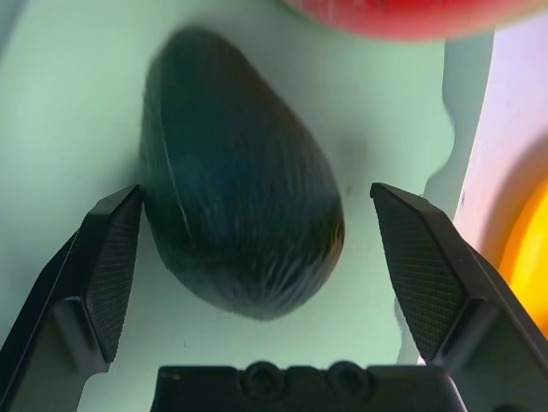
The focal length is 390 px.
how wide the dark green avocado is? (Unit: inches) Digits only. 2
Length of the dark green avocado (longest side)? (Unit: inches) Digits only. 3
